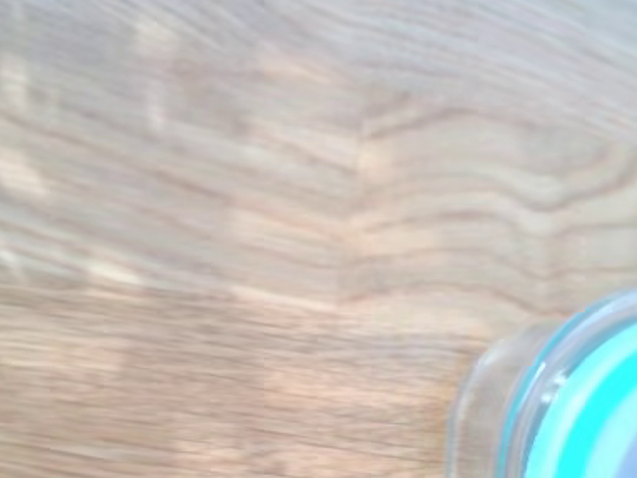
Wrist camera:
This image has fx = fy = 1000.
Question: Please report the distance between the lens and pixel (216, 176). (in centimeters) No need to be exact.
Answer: Pixel (216, 176) sits about 21 cm away.

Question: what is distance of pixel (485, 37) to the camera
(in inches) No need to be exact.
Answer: Approximately 9 in.

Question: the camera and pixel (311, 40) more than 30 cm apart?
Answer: No

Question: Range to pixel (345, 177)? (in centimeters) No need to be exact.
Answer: Roughly 22 cm from the viewpoint.

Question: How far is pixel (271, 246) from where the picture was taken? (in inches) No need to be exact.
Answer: I'd say 8 in.

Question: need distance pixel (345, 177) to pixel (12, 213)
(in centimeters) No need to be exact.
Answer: I'd say 7 cm.

